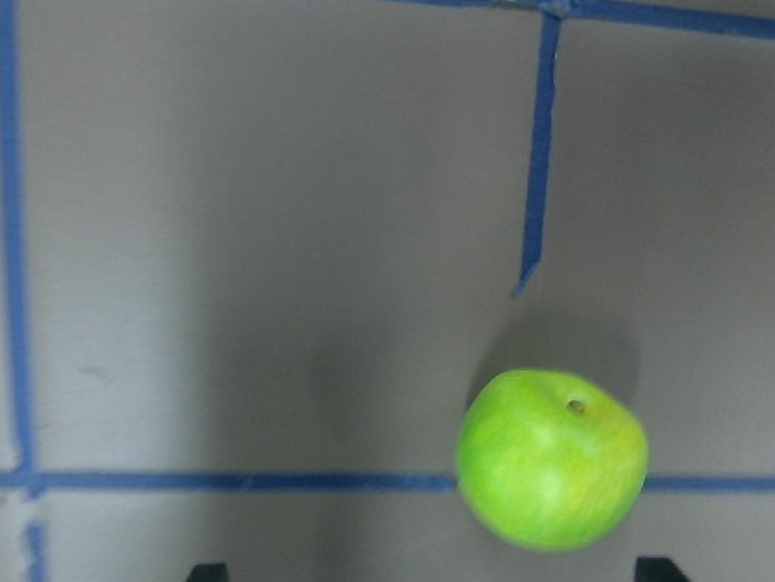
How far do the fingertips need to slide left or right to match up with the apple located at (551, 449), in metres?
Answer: The TCP must translate sideways to align with the apple located at (551, 449), by 0.060 m to the right.
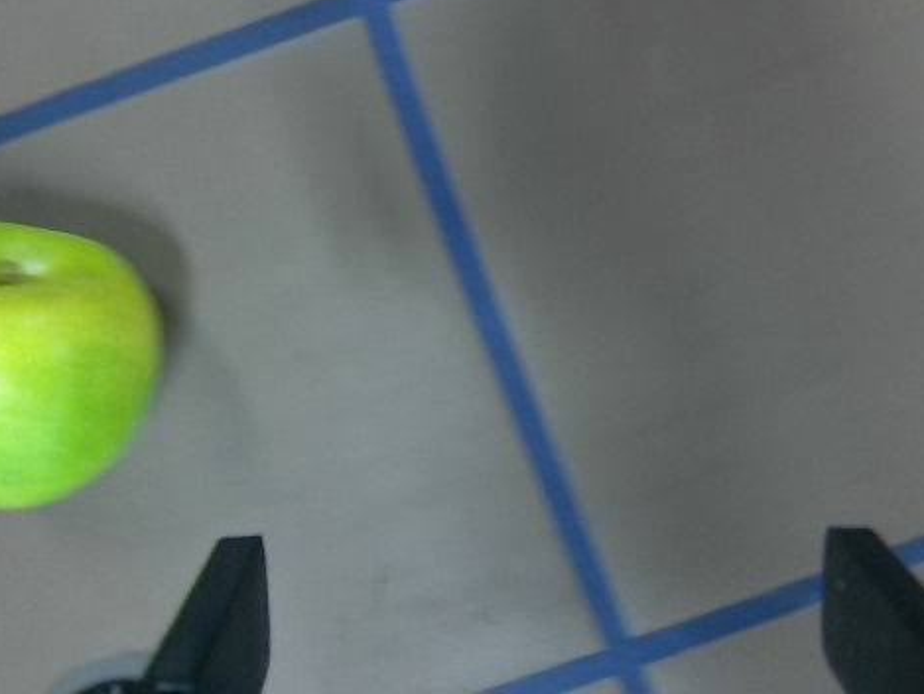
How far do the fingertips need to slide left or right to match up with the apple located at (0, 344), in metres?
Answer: The TCP must translate sideways to align with the apple located at (0, 344), by 0.144 m to the left.
